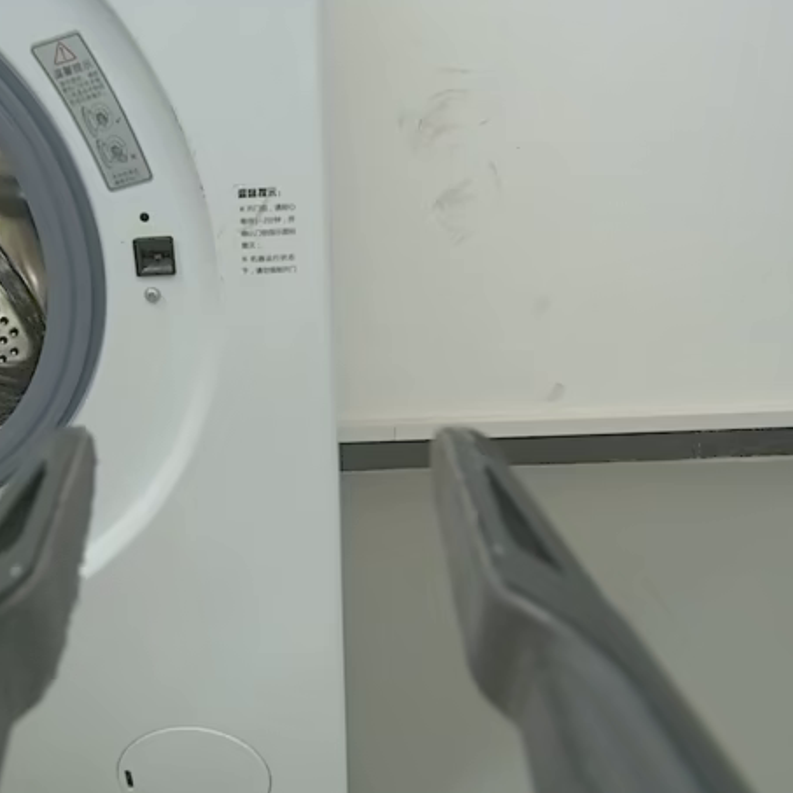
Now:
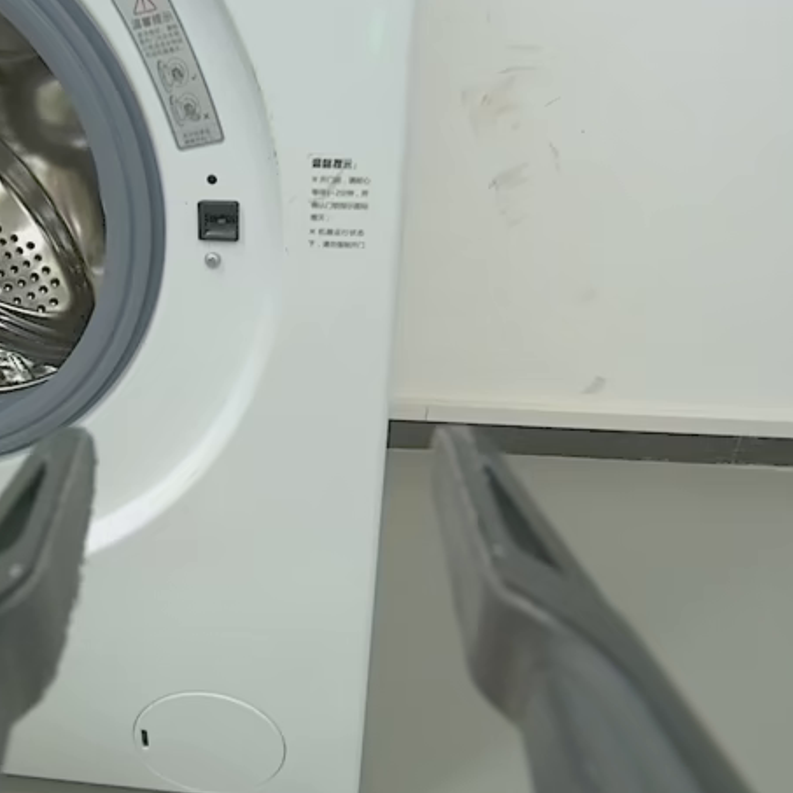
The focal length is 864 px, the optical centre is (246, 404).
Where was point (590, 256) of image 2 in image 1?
[538, 267]
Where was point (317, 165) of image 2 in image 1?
[243, 195]
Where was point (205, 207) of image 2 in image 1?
[140, 244]
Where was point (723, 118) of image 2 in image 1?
[652, 124]
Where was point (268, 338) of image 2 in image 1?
[213, 367]
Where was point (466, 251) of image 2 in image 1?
[417, 271]
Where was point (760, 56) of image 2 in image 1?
[681, 63]
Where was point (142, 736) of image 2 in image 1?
[127, 776]
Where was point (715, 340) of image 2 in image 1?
[667, 339]
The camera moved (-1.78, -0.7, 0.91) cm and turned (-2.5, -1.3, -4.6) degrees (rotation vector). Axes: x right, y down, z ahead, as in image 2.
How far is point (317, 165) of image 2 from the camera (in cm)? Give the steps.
Same point in image 1: (243, 195)
Lens distortion: small
With the camera's turn undone = (243, 195) rotated by (2.5, 1.3, 4.6) degrees = (281, 156)
Parallax in x = 281 − 317 = -36 px
Pixels from centre = 281 − 246 = 35 px
Depth = (focal length × move right − pixels from centre × move ahead) / parallax = (864 × (-1.78) − 35 × 0.91) / (-36) = (-1537.92 − 31.85) / (-36) = -1569.77 / (-36) = 43.6 cm
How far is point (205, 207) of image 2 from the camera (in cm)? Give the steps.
Same point in image 1: (140, 244)
Lens distortion: small
With the camera's turn undone = (140, 244) rotated by (2.5, 1.3, 4.6) degrees = (174, 198)
Parallax in x = 174 − 205 = -31 px
Pixels from centre = 174 − 246 = -72 px
Depth = (focal length × move right − pixels from centre × move ahead) / parallax = (864 × (-1.78) − (-72) × 0.91) / (-31) = (-1537.92 − (-65.52)) / (-31) = -1472.4 / (-31) = 47.5 cm
